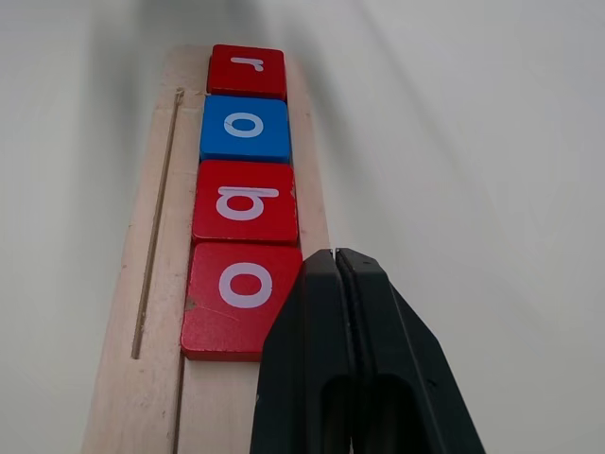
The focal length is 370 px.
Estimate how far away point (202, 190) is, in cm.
11.9
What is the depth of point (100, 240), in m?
0.115
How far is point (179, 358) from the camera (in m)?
0.093
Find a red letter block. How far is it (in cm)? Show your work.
Position in the image: (240, 283)
Endpoints: (232, 360), (249, 244)
Size in pixels = √((249 - 232)² + (360 - 244)²) = 117 px
Real size ≈ 3.3 cm
Depth = focal length × real size / size in pixels = 370 × 3.3 / 117 = 10.4 cm
